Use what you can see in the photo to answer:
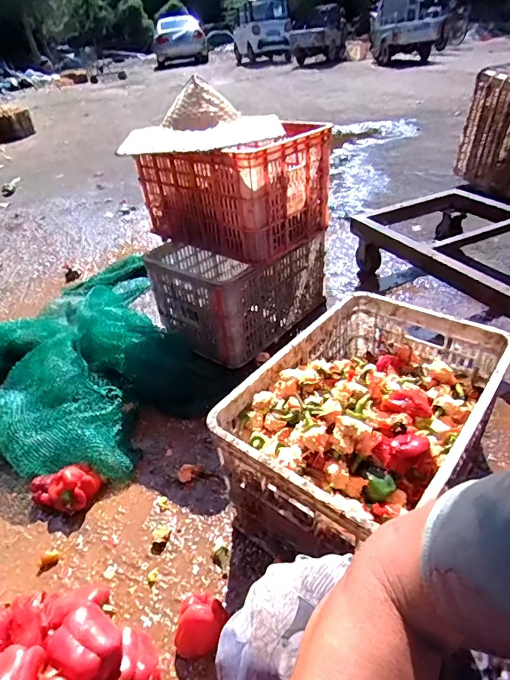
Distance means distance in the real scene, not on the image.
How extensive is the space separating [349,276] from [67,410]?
1.12 m

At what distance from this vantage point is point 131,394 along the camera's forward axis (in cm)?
111.0

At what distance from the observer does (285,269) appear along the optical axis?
1.28 metres

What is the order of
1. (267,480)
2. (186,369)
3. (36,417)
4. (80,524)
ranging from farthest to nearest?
1. (186,369)
2. (36,417)
3. (80,524)
4. (267,480)

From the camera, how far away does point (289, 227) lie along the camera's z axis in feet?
3.84

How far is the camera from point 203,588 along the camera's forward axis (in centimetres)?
75.8

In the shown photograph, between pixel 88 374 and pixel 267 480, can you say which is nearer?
pixel 267 480

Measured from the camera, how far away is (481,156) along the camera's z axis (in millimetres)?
2216

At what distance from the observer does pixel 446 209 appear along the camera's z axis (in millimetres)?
1649

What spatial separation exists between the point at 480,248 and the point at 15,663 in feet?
6.06

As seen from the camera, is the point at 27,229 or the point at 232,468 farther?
the point at 27,229

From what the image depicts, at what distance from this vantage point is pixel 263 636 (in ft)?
1.01

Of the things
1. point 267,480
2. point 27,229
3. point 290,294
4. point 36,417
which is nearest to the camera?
point 267,480

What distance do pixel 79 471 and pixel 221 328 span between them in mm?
501

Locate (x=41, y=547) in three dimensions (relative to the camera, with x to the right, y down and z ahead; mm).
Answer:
(-432, 421, 857)

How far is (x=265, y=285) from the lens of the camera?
1226mm

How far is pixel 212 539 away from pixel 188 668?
21.1 centimetres

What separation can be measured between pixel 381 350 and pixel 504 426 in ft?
1.08

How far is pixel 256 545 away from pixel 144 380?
1.656ft

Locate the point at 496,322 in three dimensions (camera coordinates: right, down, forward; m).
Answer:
(0.767, -0.055, 1.340)

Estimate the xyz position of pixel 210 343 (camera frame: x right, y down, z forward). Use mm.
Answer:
(-136, 11, 1291)

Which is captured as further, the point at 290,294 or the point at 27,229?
the point at 27,229

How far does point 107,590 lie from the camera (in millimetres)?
774
